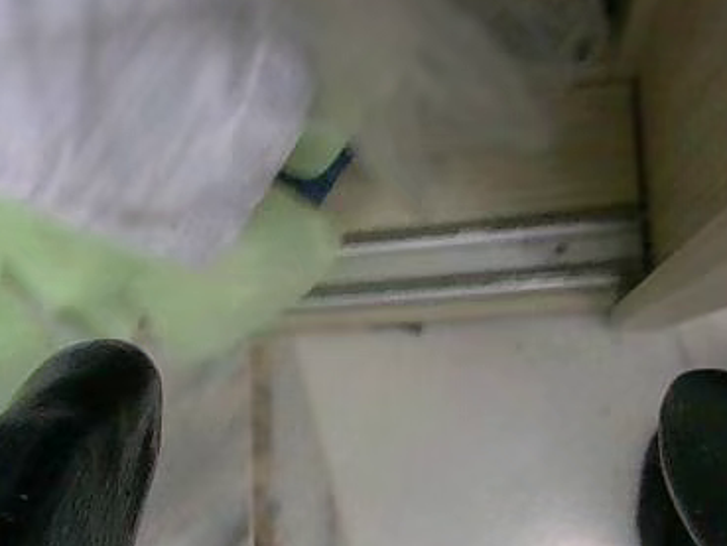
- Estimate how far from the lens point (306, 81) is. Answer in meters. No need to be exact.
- Approximately 0.29 m.
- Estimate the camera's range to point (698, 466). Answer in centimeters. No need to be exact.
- Approximately 9 cm.
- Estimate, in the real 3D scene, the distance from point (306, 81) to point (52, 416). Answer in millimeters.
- Approximately 229 mm.
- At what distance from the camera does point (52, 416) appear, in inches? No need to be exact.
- Approximately 3 in.
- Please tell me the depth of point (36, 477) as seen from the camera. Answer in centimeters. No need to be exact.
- Approximately 7 cm.
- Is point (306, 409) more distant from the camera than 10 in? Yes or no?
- Yes.
